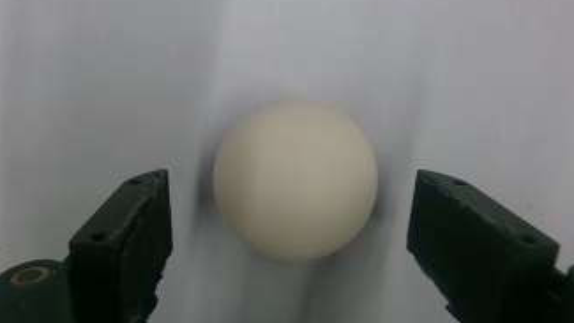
Measured side to side, is the white ball near [295, 168] larger than 3 in?
A: No
B: Yes

A

